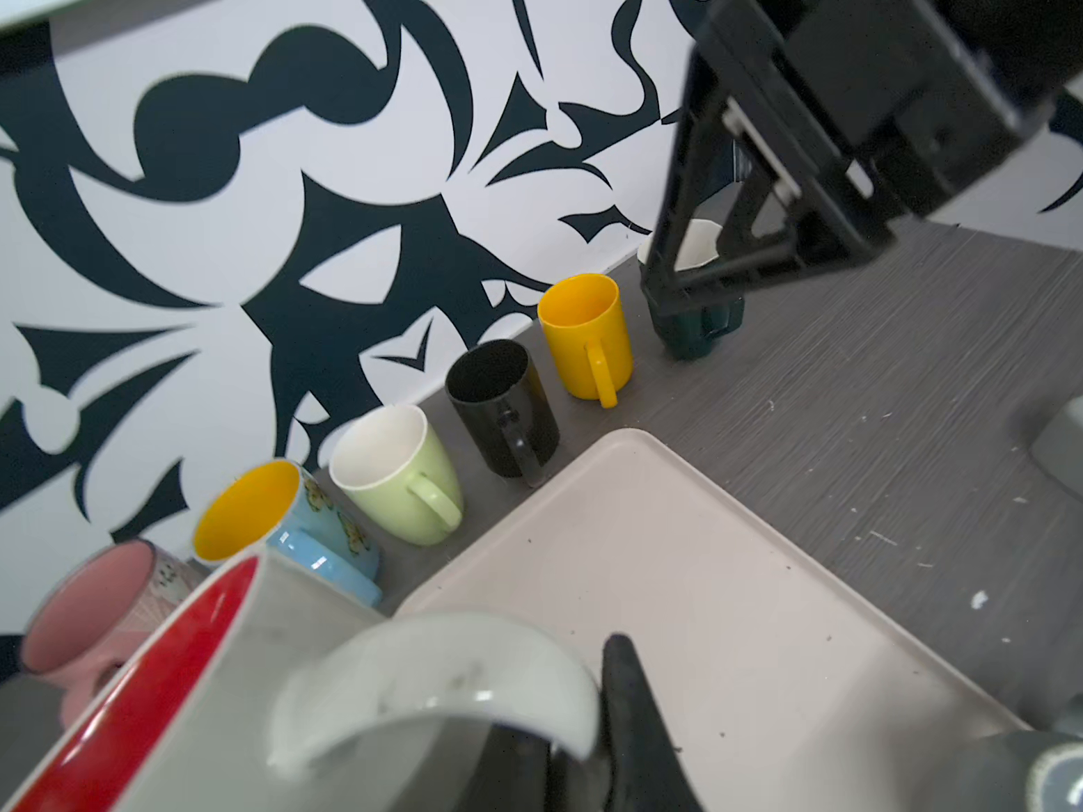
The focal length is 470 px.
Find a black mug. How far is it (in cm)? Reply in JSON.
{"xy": [493, 367], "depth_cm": 45.1}
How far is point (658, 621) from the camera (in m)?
0.328
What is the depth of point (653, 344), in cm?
52.8
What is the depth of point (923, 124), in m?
0.091
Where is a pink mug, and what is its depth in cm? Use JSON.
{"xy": [75, 662], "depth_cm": 28.9}
